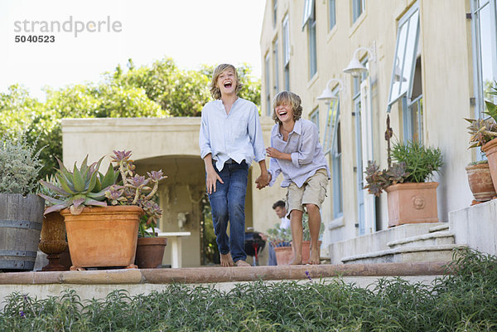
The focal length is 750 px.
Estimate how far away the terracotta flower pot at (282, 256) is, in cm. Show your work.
Edge pixels: (283, 246), (283, 265)
Real span ~ 29.8 cm
Apparent span = 265 - 246 = 19 px
Depth = focal length * real span / apparent span = 750 * 29.8 / 19 = 1176.3 cm
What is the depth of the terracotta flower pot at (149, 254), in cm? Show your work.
Edge pixels: (136, 251), (164, 251)
Real span ~ 21.7 cm
Apparent span = 164 - 136 = 28 px
Depth = focal length * real span / apparent span = 750 * 21.7 / 28 = 581.2 cm
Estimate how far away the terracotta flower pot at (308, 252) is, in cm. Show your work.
Edge pixels: (308, 240), (308, 263)
Real span ~ 32.5 cm
Apparent span = 263 - 240 = 23 px
Depth = focal length * real span / apparent span = 750 * 32.5 / 23 = 1059.8 cm
